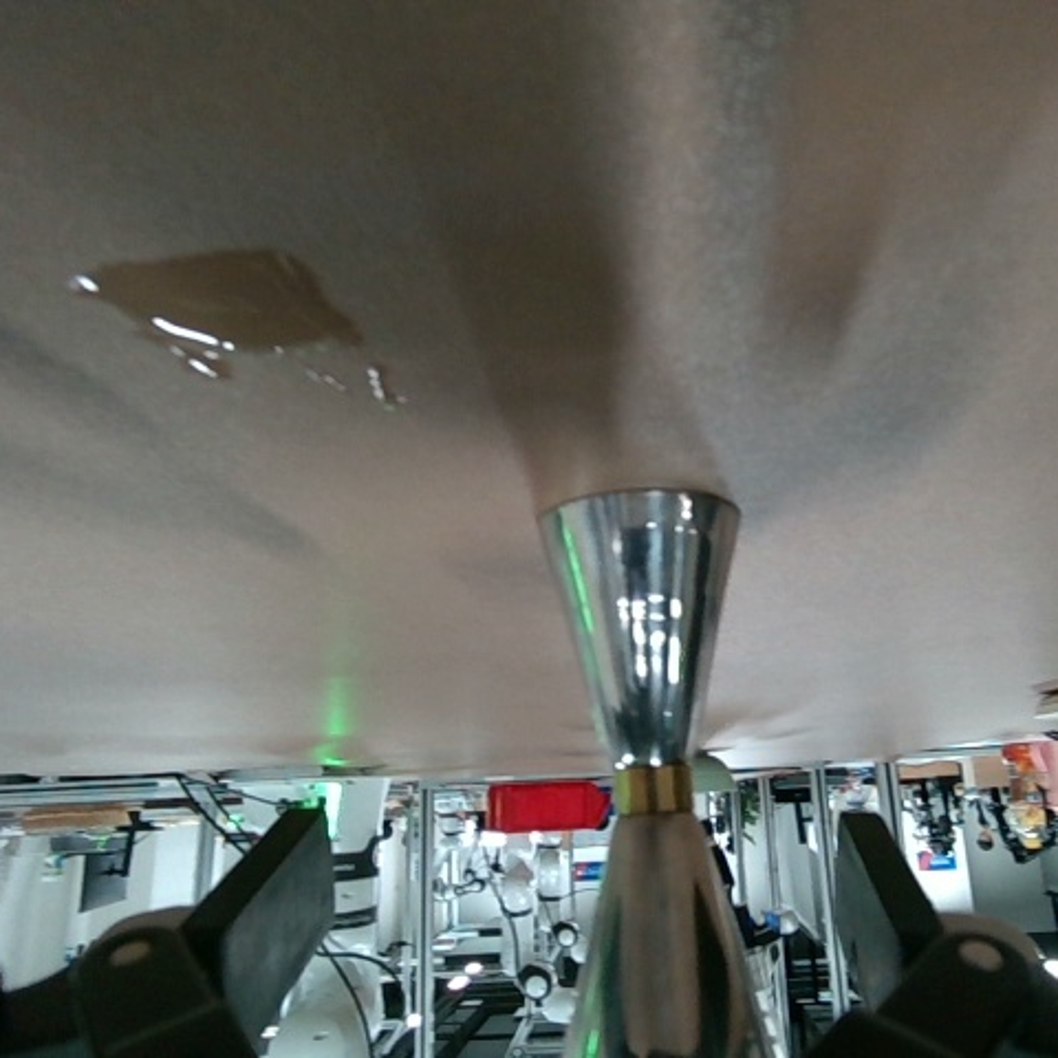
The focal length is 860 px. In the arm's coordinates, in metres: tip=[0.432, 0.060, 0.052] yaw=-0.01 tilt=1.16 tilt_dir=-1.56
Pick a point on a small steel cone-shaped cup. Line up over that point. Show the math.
Small steel cone-shaped cup: at (638, 556)
Going straight down, the gripper lands at: (568, 541)
Offset right in the picture ≈ 0.014 m
Offset up in the picture ≈ 0.024 m
Picture right, in the arm's axes = (cos(yaw), sin(yaw)) = (cos(-0.01), sin(-0.01)) = (1.000, -0.010)
Picture up, in the arm's axes = (-sin(yaw), cos(yaw)) = (0.010, 1.000)
Move = offset right · picture right + offset up · picture up = 0.014 · (1.000, -0.010) + 0.024 · (0.010, 1.000) = (0.014, 0.024) m
Goal = tip + move = (0.432, 0.060) + (0.014, 0.024) = (0.446, 0.084) m
Length of the move = √(0.014² + 0.024²) = 0.028 m
Lined up already (within 0.02 m)? 0.028 ≥ 0.02, so no
